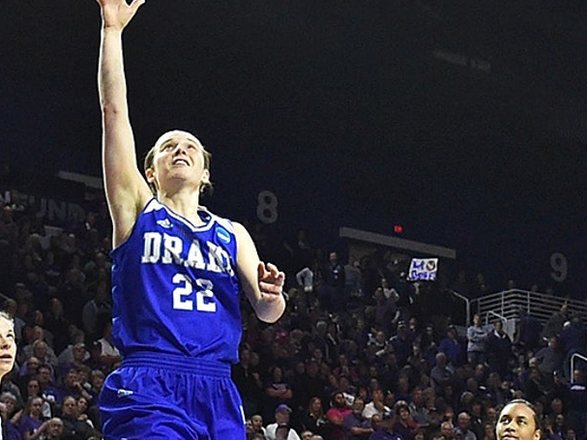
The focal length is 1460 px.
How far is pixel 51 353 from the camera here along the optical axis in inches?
561

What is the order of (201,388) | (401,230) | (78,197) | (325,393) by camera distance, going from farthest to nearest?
(401,230), (78,197), (325,393), (201,388)

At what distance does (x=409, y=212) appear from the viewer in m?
26.8

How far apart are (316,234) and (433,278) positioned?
127 inches

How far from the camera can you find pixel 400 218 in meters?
26.7

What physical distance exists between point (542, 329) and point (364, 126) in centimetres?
470

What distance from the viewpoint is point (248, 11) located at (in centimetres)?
2077

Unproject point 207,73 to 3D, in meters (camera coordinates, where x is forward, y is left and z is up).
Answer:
(22.44, 1.32, 2.24)

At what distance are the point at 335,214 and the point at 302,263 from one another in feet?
16.2

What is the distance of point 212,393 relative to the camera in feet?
15.8

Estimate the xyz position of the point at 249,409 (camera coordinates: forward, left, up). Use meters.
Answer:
(15.69, 0.47, -2.03)

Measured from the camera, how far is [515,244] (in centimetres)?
2817

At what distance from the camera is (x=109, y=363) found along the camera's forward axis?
1509cm

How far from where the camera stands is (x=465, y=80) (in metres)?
23.6

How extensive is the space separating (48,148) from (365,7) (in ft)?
17.7

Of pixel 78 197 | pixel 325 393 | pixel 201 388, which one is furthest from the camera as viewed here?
pixel 78 197

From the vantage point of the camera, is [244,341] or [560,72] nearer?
[244,341]

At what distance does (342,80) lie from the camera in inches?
917

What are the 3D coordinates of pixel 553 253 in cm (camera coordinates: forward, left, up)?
(2865, -512, -67)

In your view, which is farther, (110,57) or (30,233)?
(30,233)

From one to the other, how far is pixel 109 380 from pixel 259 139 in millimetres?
20504

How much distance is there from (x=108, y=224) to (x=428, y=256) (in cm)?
822

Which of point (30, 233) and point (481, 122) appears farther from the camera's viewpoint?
point (481, 122)
